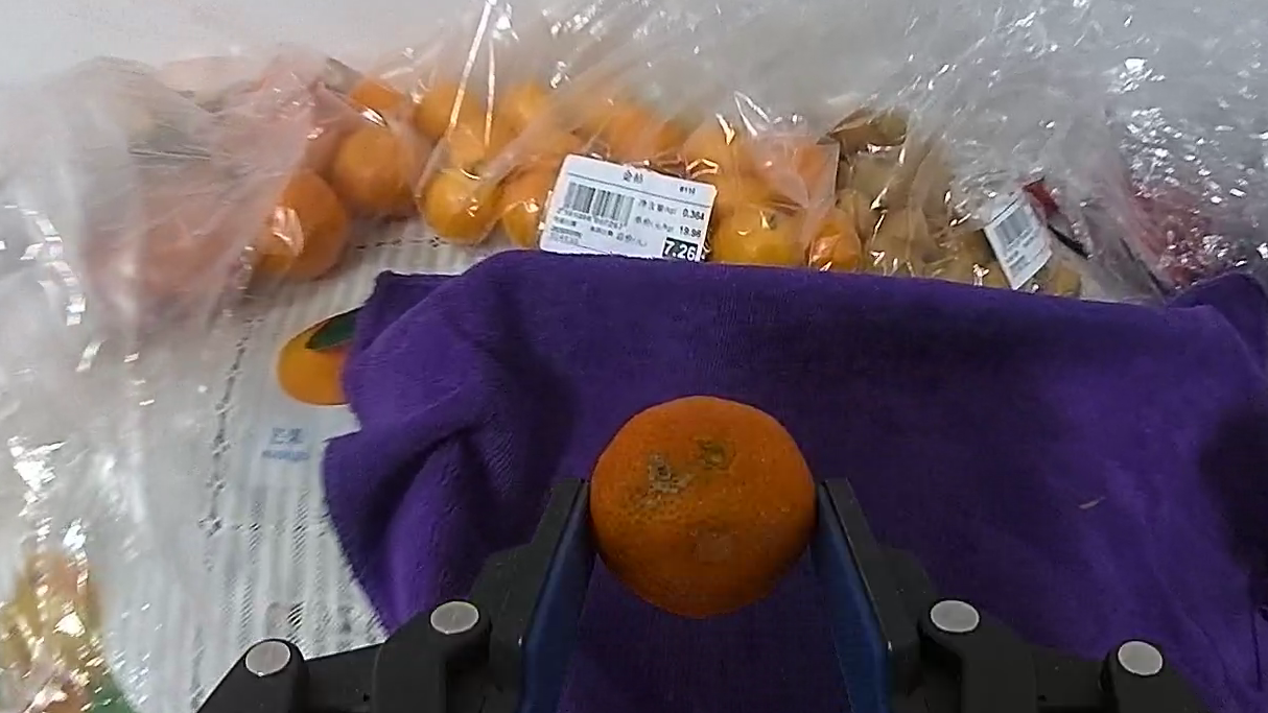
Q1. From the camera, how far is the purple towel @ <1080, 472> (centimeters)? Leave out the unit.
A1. 20.5

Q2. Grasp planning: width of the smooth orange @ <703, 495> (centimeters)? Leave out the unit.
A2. 3.8

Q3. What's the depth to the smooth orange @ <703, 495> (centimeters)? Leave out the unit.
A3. 10.2

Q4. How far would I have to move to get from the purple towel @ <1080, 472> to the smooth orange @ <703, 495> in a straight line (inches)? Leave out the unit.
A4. 6.9

